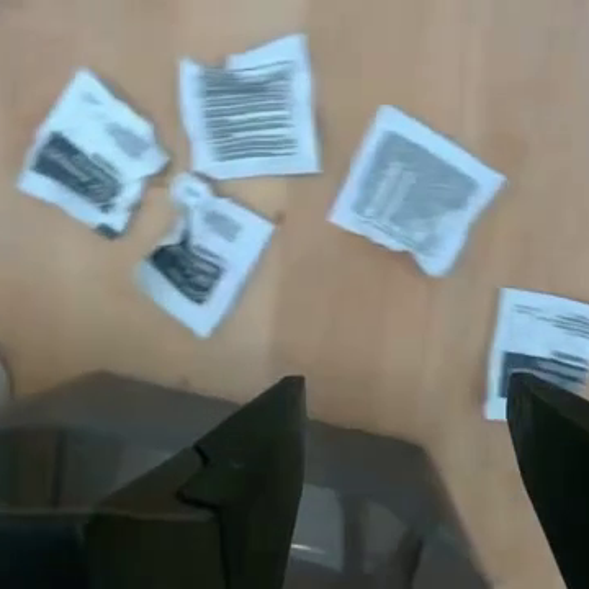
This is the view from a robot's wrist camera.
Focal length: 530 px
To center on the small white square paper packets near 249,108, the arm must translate left.
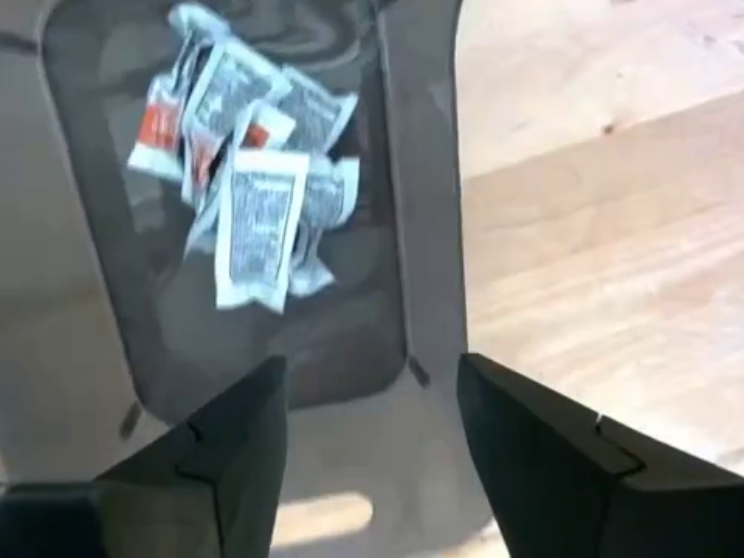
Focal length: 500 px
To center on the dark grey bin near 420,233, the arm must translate right.
